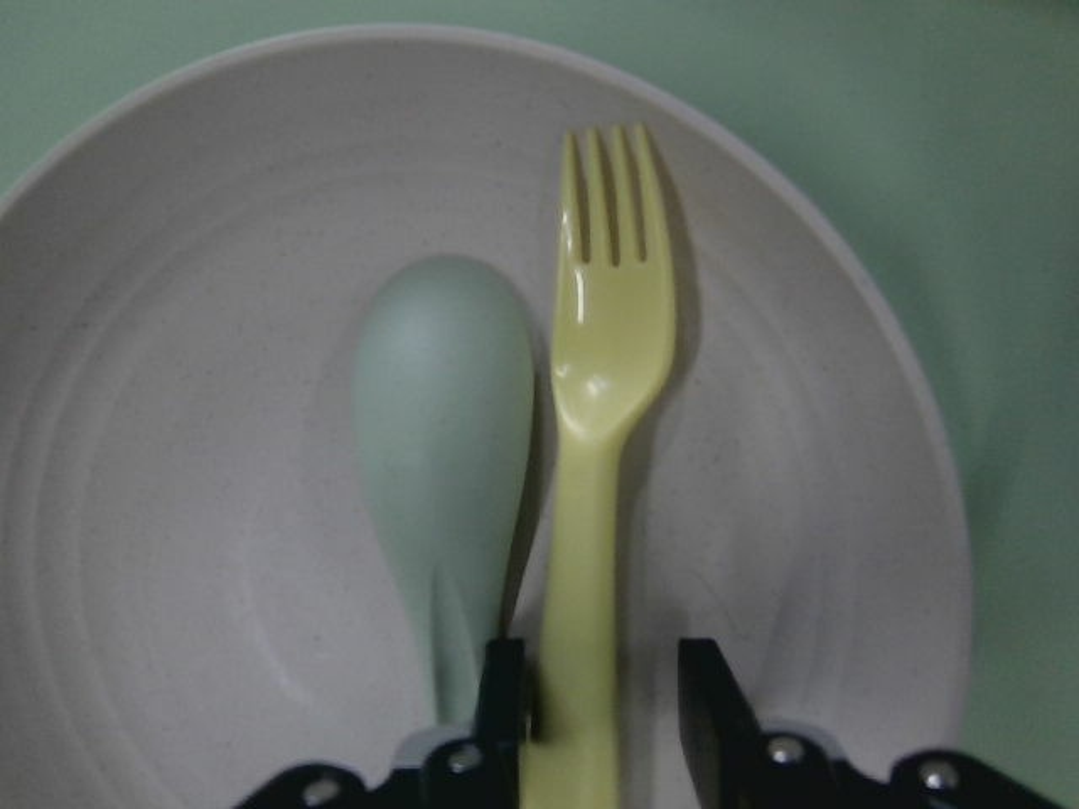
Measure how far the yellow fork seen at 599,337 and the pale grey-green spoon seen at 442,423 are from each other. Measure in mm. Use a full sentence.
The yellow fork seen at 599,337 and the pale grey-green spoon seen at 442,423 are 34 millimetres apart.

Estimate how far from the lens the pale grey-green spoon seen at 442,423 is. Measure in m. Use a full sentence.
The distance from the camera to the pale grey-green spoon seen at 442,423 is 0.15 metres.

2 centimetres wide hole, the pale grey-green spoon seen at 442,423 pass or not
nope

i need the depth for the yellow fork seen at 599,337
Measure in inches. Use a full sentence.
The distance between the lens and the yellow fork seen at 599,337 is 6 inches.

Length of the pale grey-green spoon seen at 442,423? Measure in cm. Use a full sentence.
Along its longest axis, the pale grey-green spoon seen at 442,423 measures 9 centimetres.

